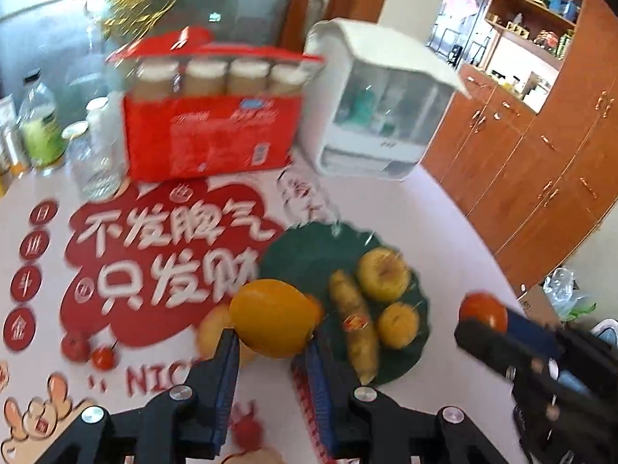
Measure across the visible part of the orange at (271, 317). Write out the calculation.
Actual size ~ 3.0 cm
Endpoints: (252, 349), (291, 285)
Apparent size = sqrt((291 - 252)**2 + (349 - 285)**2) = 75 px
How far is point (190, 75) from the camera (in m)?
0.333
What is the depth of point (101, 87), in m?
0.424
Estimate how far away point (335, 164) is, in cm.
53.7
